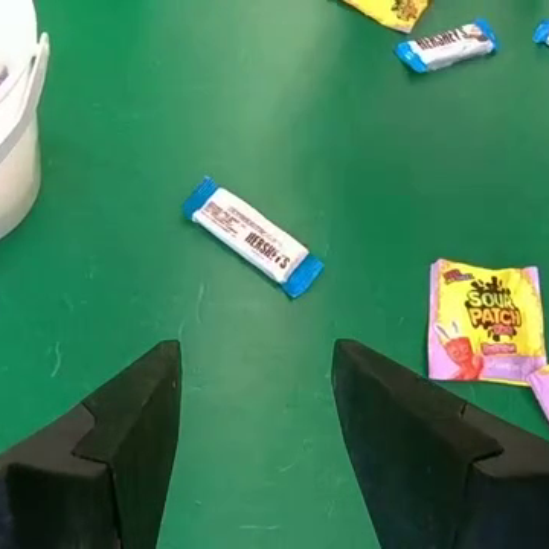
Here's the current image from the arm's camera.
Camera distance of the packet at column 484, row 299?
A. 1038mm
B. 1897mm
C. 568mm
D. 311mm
D

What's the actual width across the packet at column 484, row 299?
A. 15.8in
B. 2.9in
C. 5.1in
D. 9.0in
B

